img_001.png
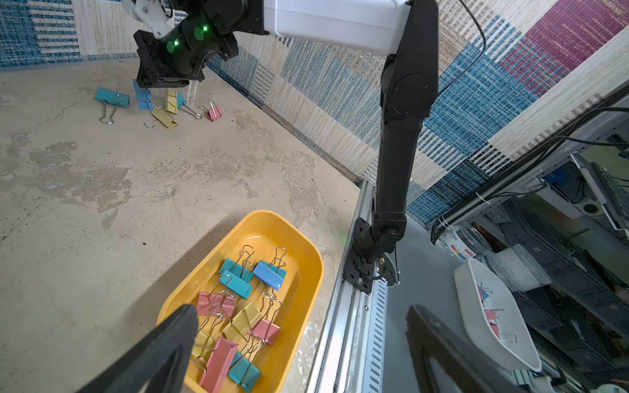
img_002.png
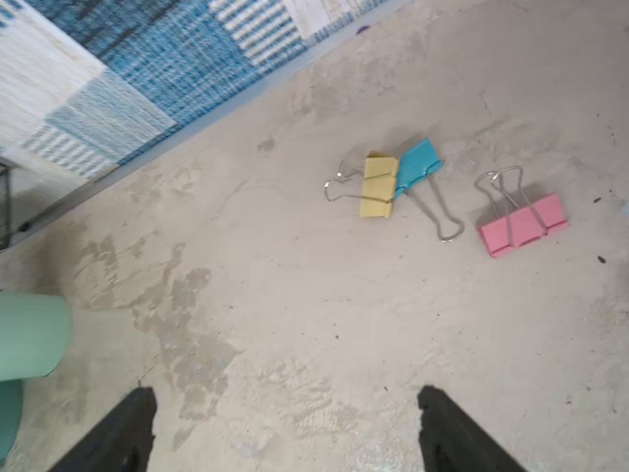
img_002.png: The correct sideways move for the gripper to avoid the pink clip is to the left.
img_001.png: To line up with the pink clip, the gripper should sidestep left.
